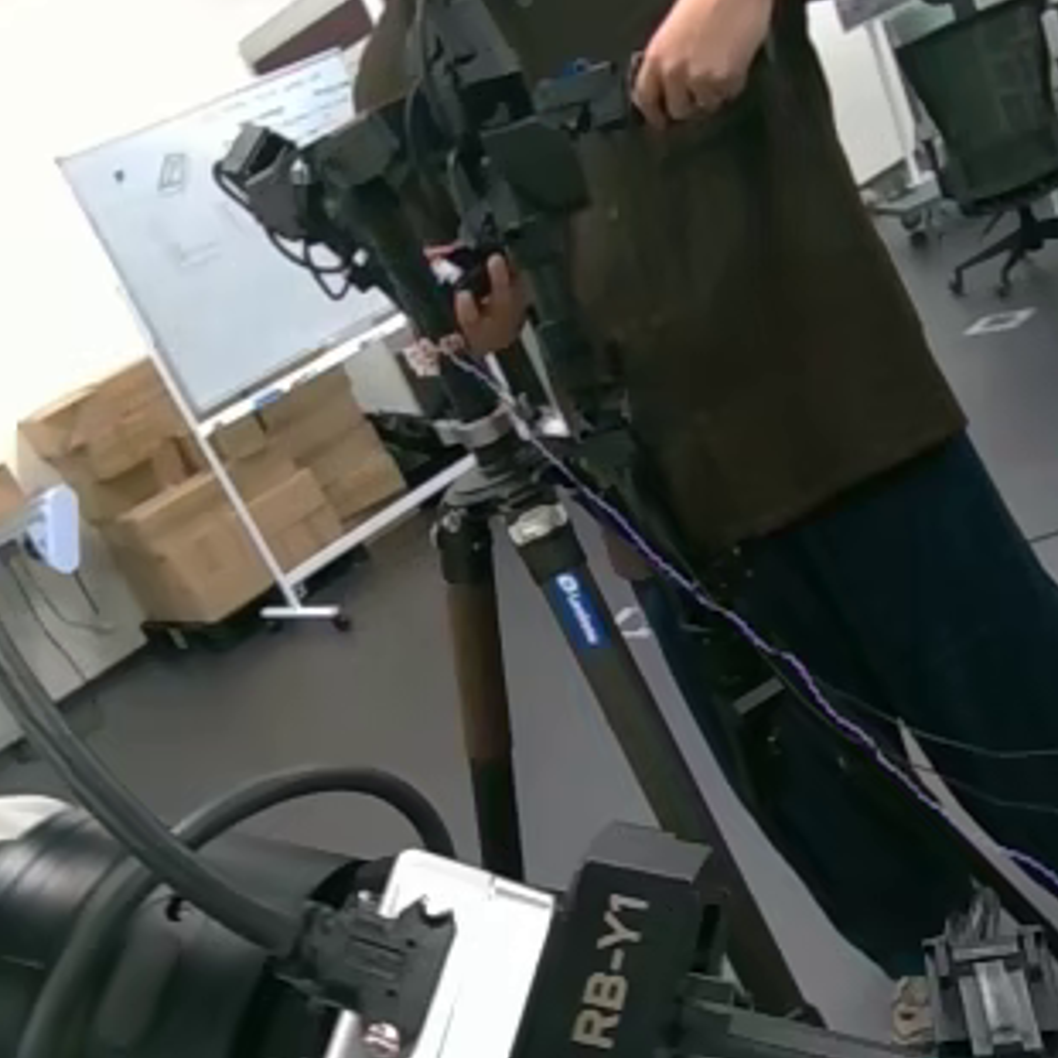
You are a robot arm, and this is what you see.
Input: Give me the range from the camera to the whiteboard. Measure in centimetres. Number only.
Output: 448.4
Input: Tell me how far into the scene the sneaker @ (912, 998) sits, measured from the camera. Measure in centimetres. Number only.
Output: 181.0
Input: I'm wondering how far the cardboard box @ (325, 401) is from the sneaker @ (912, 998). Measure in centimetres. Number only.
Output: 397.2
